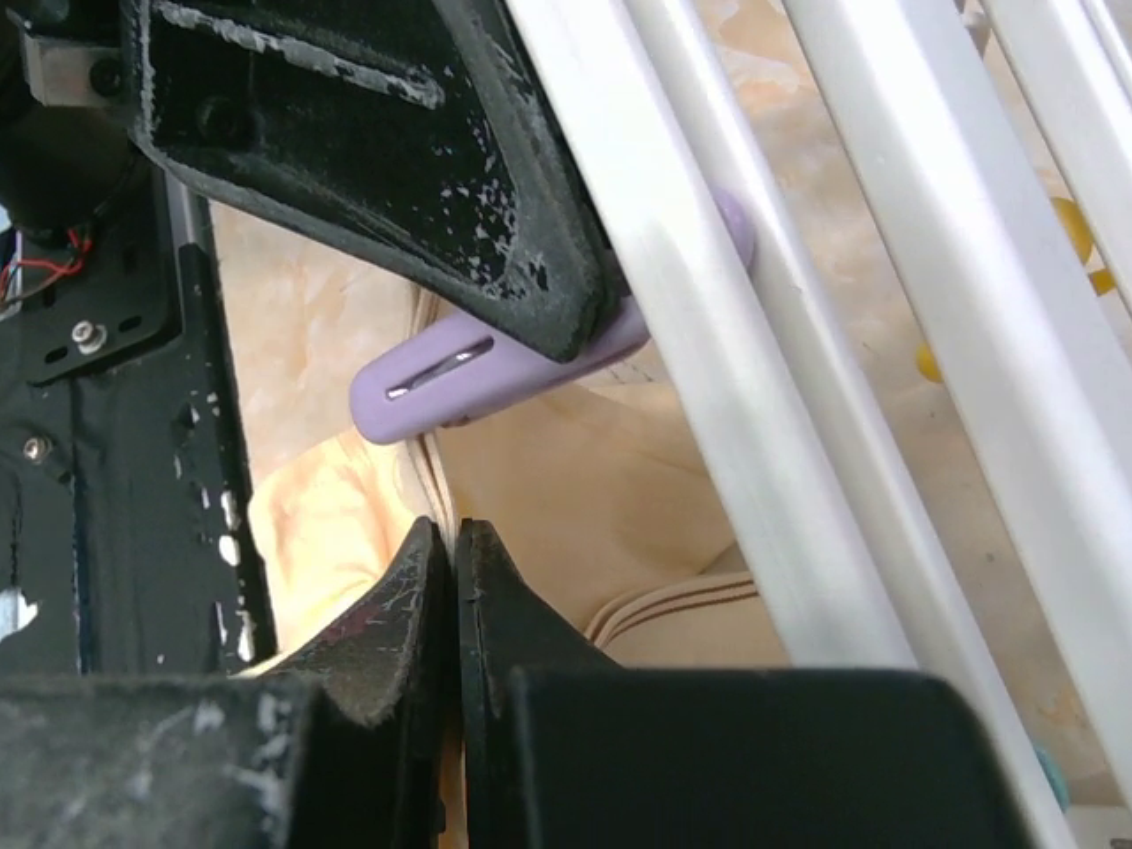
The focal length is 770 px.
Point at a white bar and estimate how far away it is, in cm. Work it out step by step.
Pixel: (1124, 558)
Edges: (972, 438), (1129, 369)
Apparent span = √((1129 − 972)² + (438 − 369)²) = 171 px
Actual span ≈ 2.3 cm
Distance from the camera = focal length × actual span ÷ apparent span = 770 × 2.3 ÷ 171 = 10.4 cm
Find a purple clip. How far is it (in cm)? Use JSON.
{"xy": [457, 372], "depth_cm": 11.7}
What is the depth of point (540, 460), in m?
0.237
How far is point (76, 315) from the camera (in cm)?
32.4
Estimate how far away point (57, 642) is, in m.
0.265
